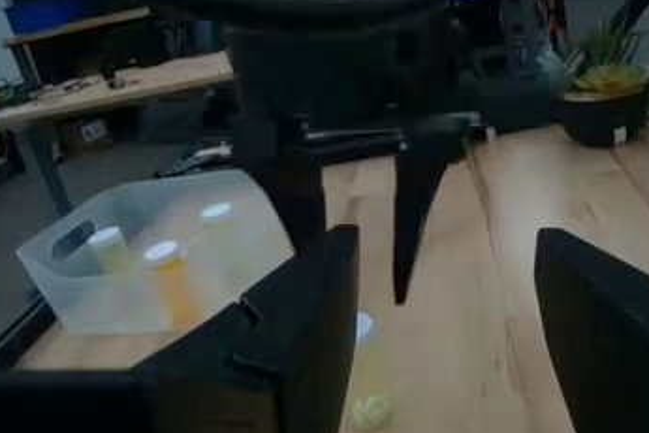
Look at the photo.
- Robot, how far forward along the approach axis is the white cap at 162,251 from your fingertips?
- Around 316 millimeters.
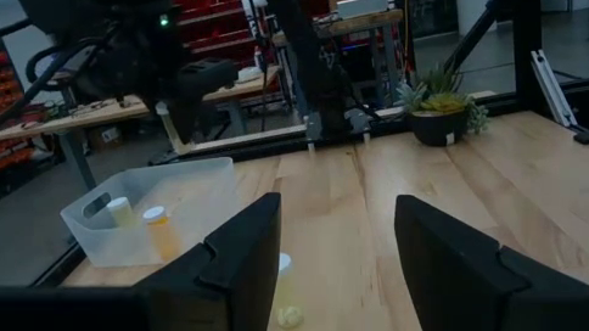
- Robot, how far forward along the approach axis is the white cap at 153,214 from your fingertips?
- Around 311 millimeters.
